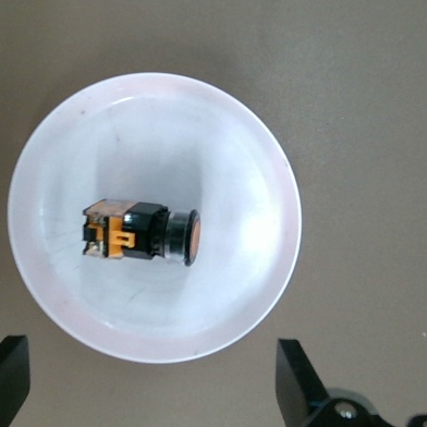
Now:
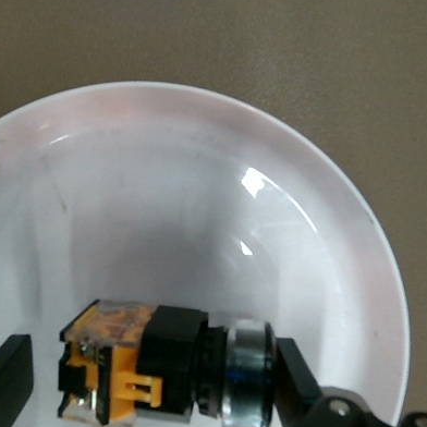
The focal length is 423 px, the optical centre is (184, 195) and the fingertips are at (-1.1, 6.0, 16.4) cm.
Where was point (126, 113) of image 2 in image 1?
[159, 90]
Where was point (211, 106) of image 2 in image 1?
[207, 91]
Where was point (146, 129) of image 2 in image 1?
[169, 100]
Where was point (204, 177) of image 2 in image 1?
[199, 131]
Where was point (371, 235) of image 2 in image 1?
[285, 173]
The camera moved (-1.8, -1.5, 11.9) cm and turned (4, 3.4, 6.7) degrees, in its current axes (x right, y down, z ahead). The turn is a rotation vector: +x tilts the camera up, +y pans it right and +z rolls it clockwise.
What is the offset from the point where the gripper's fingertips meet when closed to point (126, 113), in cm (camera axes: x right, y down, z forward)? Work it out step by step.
Same point in image 1: (159, 90)
Lens distortion: small, but there's too little parallax to triangulate reliably
Depth by eye ≈ 15.0 cm
Right of the camera = (x − centre x) × depth / focal length = (126 − 184) × 15.0 / 423 = -2.1 cm
Down from the camera = (y − centre y) × depth / focal length = (113 − 195) × 15.0 / 423 = -2.9 cm
From the fingertips = (right, down, depth) − fingertips = (-2.1, -2.9, 15.0) − (-1.1, 6.0, 16.4) = (-1.0, -8.9, -1.4) cm
Between the fingers? no
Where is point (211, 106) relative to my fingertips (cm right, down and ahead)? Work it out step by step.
Same point in image 1: (207, 91)
Lens distortion: small
Corrected for the turn = (207, 91) rotated by (-4, -3.4, -6.7) degrees = (171, 121)
Parallax in x = 171 − 211 = -40 px
Pixels from centre = 171 − 184 = -13 px
Depth = (focal length × move right − pixels from centre × move ahead) / parallax = (423 × (-1.8) − (-13) × 11.9) / (-40) = (-761.4 − (-154.7)) / (-40) = -606.7 / (-40) = 15.2 cm
Right of the camera = (x − centre x) × depth / focal length = (211 − 184) × 15.2 / 423 = 1.0 cm
Down from the camera = (y − centre y) × depth / focal length = (106 − 195) × 15.2 / 423 = -3.2 cm
From the fingertips = (right, down, depth) − fingertips = (1.0, -3.2, 15.2) − (-1.1, 6.0, 16.4) = (2.1, -9.2, -1.2) cm
Between the fingers? no
